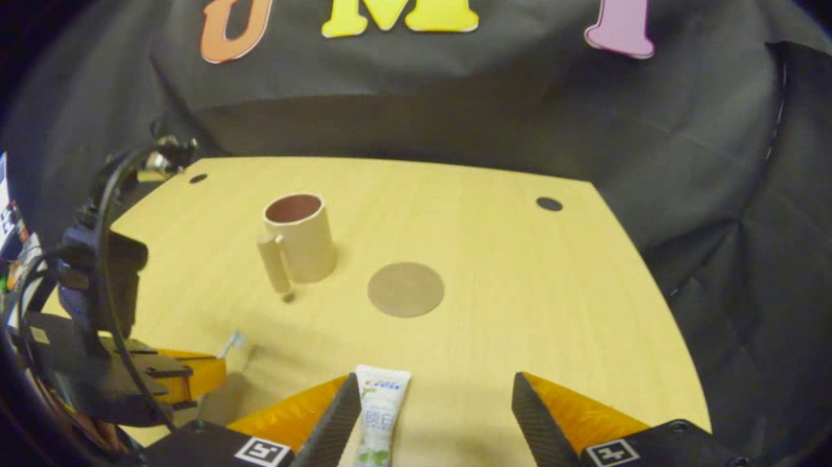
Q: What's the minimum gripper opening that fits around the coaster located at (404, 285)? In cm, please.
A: 9.2 cm
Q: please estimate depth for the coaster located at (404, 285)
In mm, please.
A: 386 mm
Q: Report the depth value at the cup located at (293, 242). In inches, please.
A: 13.4 in
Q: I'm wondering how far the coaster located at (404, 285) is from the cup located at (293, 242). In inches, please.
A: 5.8 in
